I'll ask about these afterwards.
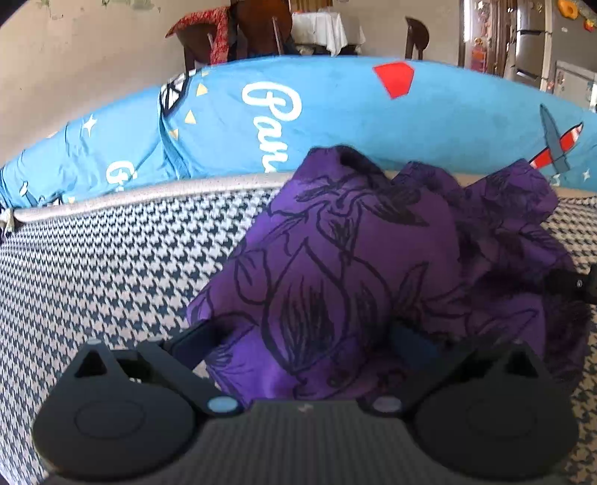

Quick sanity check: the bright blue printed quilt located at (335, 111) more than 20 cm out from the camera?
yes

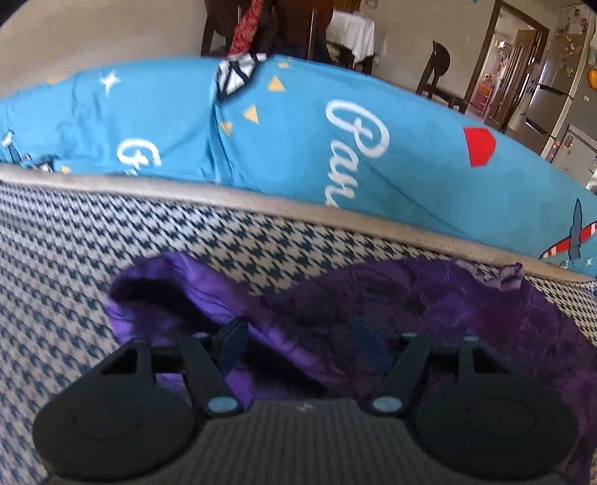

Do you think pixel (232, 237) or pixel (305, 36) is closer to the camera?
pixel (232, 237)

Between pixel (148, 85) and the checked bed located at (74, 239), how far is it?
about 22.3 cm

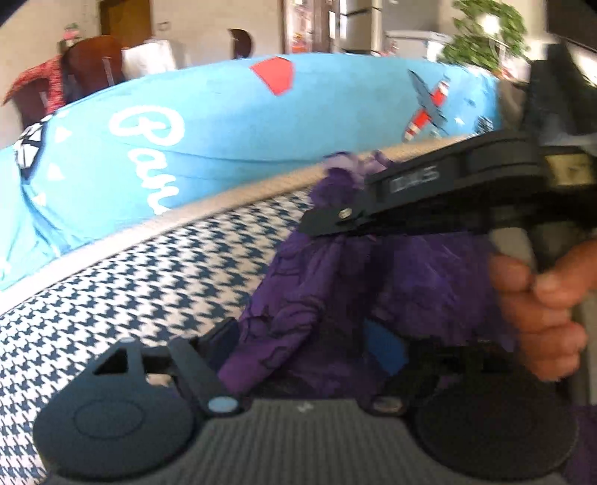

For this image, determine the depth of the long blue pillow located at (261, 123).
about 31.8 cm

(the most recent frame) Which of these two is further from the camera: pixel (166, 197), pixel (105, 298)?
pixel (166, 197)

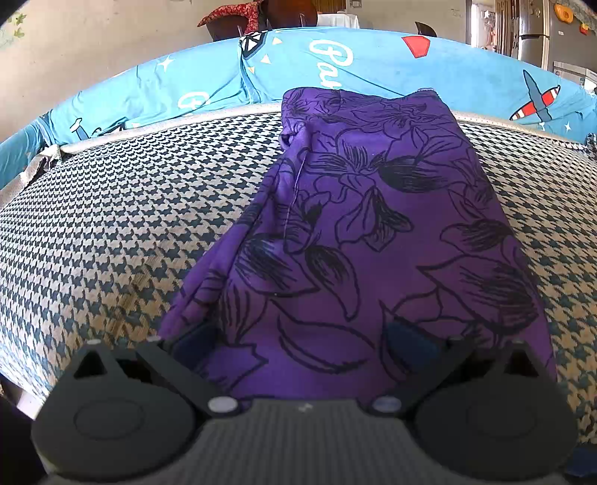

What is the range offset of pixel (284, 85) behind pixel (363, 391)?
about 33.7 cm

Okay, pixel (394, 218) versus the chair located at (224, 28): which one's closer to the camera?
pixel (394, 218)

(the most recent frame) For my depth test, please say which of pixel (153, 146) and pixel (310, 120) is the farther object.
pixel (153, 146)

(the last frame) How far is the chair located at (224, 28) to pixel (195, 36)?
about 21.8 cm

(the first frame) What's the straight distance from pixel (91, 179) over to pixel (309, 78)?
about 43.8 cm

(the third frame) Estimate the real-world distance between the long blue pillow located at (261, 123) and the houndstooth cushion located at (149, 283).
about 23.0 cm

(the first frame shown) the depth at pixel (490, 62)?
about 267.0 cm

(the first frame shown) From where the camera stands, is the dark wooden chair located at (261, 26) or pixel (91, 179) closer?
pixel (91, 179)

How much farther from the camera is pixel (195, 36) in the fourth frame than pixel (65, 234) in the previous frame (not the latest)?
107.1 cm

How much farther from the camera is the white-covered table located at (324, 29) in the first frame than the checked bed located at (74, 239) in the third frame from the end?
102.4 cm

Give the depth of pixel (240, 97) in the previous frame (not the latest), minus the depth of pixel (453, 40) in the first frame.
-212.1 cm

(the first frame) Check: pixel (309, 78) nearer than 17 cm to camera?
no

